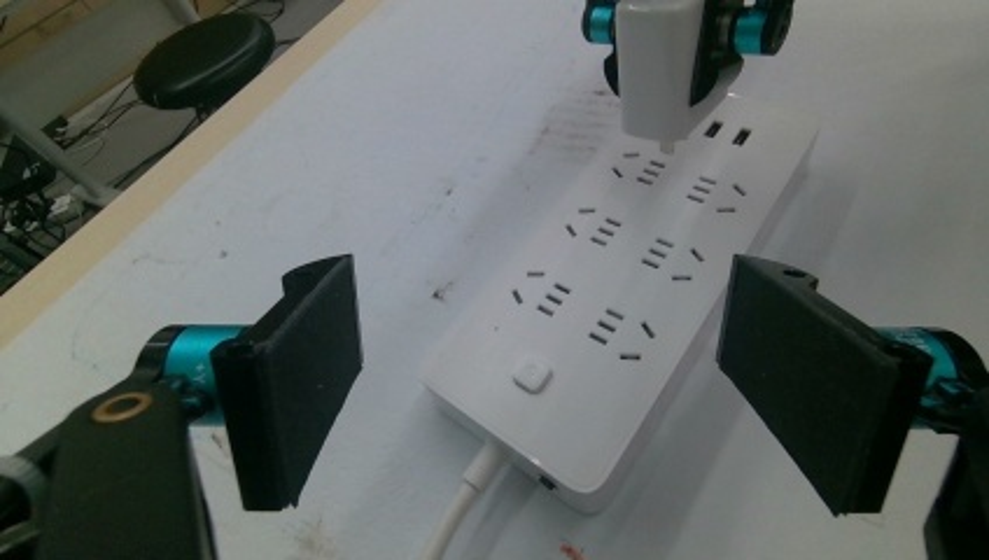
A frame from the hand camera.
How wide does the hand have to open to take the power strip @ (553, 374)? No need to be exact. Reply in plain English.
The real-world width of the power strip @ (553, 374) is close to 8 cm.

